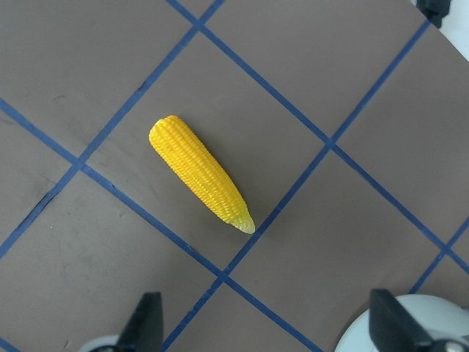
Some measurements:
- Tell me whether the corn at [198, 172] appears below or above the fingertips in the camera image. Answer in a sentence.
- In the camera image, the corn at [198, 172] is above the fingertips.
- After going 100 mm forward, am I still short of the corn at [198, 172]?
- Yes.
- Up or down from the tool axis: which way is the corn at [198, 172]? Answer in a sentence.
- For pointing at the corn at [198, 172], the required vertical shift in the tool frame is up.
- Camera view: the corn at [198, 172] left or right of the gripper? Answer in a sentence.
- The corn at [198, 172] is positioned to the gripper's left.
